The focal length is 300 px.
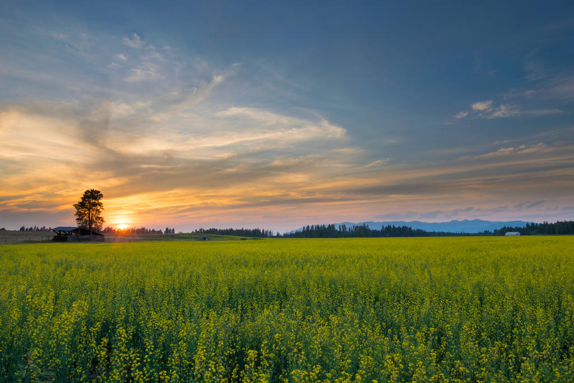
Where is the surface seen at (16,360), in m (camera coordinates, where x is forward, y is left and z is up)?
(6.22, 5.65, -3.53)

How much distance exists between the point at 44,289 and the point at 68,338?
21.7ft

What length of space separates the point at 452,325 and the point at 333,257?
551 inches

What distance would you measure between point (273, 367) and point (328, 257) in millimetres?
16359

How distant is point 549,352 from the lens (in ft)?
19.8

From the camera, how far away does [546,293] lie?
10320 millimetres

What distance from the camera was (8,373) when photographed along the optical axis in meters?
5.78

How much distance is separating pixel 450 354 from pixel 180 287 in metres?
9.82

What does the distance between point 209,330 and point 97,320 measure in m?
4.07

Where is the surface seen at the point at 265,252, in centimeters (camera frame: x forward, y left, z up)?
(2631, 191, -536)

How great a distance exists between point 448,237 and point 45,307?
78.5 m

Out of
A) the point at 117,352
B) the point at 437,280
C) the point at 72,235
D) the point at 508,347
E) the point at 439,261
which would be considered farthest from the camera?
the point at 72,235

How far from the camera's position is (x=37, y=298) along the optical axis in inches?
329

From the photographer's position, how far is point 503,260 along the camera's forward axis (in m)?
18.8

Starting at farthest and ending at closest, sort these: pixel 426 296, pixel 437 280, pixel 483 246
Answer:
pixel 483 246 > pixel 437 280 > pixel 426 296

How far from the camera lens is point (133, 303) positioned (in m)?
9.49

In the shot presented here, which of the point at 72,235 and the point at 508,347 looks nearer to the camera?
the point at 508,347

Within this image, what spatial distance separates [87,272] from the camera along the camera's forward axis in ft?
49.4

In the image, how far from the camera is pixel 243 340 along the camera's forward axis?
6.98m

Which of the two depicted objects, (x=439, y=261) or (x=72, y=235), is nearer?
(x=439, y=261)

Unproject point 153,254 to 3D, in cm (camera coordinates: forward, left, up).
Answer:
(2522, 1133, -537)

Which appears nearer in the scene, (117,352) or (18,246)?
(117,352)

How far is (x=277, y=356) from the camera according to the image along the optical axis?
20.9 feet
